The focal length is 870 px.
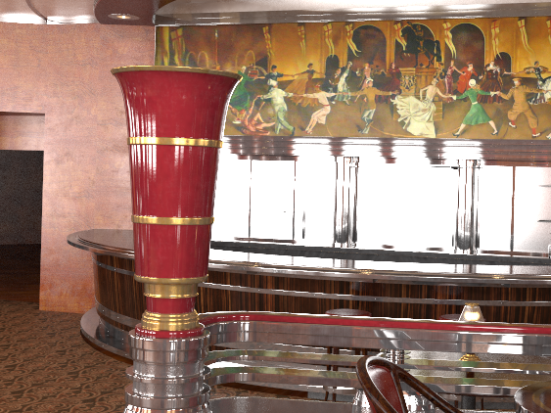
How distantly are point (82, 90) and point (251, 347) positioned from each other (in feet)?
16.1

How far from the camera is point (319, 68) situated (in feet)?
32.8

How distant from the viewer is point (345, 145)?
986cm

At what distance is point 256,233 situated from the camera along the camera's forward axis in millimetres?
10540

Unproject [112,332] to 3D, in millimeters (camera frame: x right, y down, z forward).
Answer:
(-1628, 1257, 8867)

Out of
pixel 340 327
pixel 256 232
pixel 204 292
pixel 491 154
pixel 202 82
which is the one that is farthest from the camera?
pixel 256 232

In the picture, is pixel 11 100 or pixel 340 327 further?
pixel 11 100

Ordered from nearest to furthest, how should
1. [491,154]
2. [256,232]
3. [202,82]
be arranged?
1. [202,82]
2. [491,154]
3. [256,232]

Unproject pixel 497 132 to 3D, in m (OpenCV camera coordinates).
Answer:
(2.41, -0.80, 9.27)

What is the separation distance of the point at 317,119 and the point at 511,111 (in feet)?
7.26

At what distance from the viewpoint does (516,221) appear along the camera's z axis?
9.41m

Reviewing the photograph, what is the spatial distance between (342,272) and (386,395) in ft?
13.4

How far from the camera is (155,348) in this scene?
8.28 ft

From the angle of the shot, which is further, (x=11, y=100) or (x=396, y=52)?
(x=11, y=100)

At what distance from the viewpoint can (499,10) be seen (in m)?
9.17

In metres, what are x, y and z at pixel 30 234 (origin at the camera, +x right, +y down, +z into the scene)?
(-5.99, 0.68, 21.84)

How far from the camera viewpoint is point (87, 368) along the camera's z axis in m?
7.83

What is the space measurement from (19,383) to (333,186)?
435 cm

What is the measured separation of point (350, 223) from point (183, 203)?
7.55 m

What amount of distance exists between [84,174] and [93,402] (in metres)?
4.65

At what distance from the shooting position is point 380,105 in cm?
974

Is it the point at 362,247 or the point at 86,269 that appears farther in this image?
the point at 86,269

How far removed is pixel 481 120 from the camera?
367 inches
